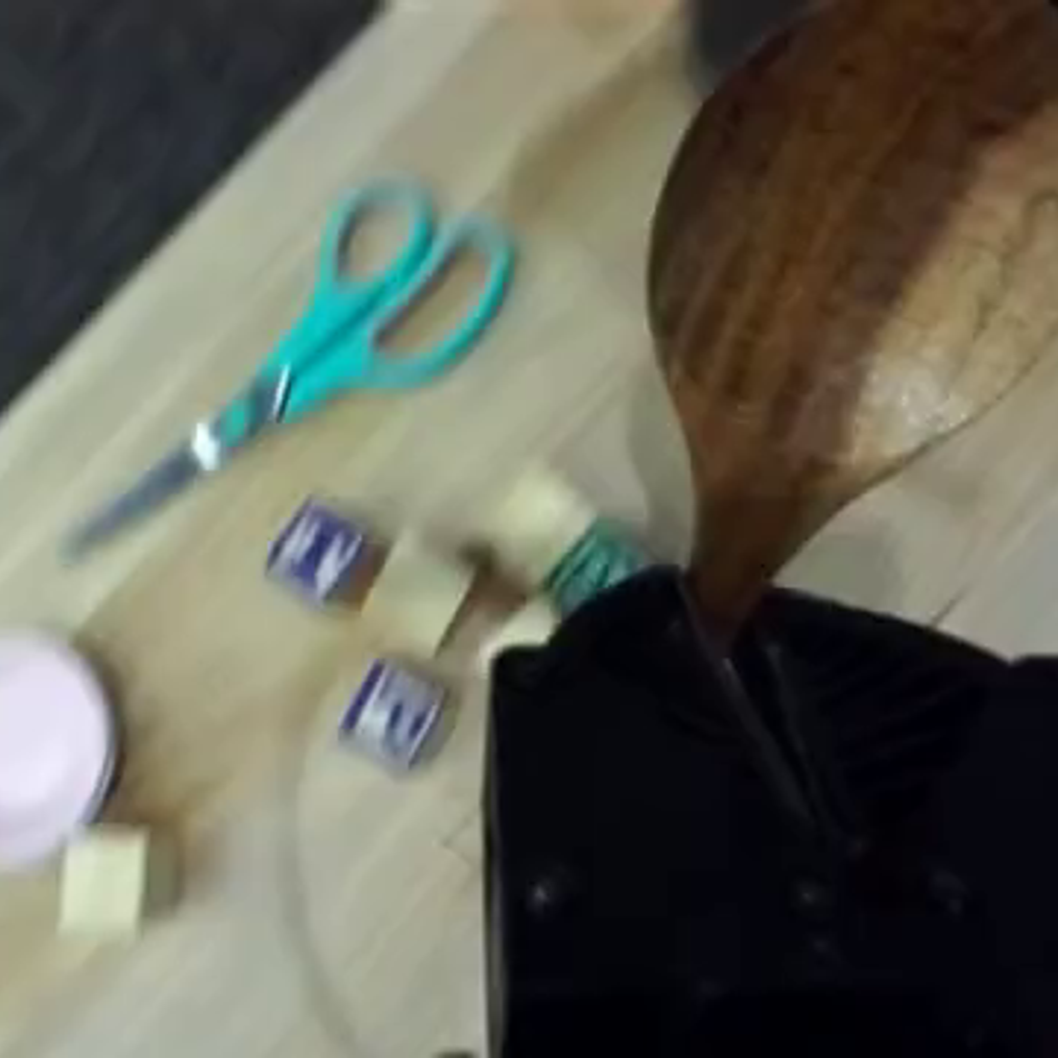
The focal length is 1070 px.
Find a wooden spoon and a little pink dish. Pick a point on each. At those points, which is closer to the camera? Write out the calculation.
Wooden spoon: at (886, 210), depth ≈ 17.0 cm
Little pink dish: at (13, 724), depth ≈ 40.8 cm
Compare the depths: 17.0 < 40.8
Closer: wooden spoon
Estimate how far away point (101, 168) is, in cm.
148.8
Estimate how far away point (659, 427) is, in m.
0.397
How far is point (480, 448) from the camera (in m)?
0.407
